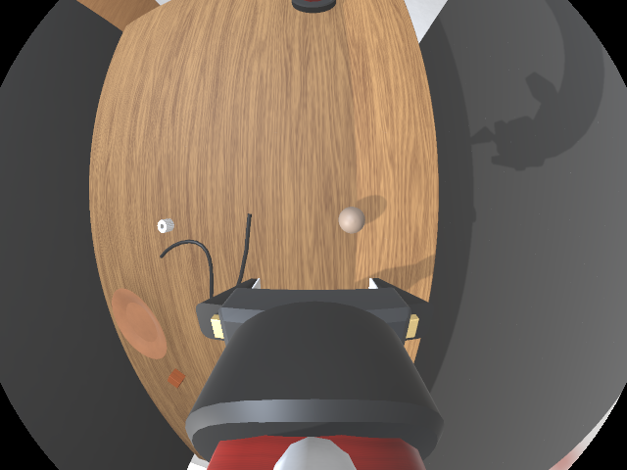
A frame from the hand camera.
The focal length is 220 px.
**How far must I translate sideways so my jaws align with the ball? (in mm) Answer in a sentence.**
Taken left-right from the claw, the ball is located 50 mm right.

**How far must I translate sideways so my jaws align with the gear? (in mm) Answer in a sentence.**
Taken left-right from the claw, the gear is located 256 mm left.

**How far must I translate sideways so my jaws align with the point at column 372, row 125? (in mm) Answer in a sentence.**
Taken left-right from the claw, the point at column 372, row 125 is located 90 mm right.

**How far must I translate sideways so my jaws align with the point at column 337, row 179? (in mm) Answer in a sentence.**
Taken left-right from the claw, the point at column 337, row 179 is located 34 mm right.

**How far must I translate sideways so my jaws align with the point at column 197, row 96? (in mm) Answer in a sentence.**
Taken left-right from the claw, the point at column 197, row 96 is located 213 mm left.

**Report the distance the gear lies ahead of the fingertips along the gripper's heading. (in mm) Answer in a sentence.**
Depth-wise, along the approach, the gear lies in front of the fingers by 156 mm.

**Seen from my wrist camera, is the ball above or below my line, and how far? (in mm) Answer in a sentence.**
The vertical component of the ball's offset from the gripper axis, in the wrist image, is 37 mm up.

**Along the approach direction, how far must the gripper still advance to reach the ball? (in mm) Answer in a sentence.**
The gripper's remaining advance to be level with the ball is 131 mm.

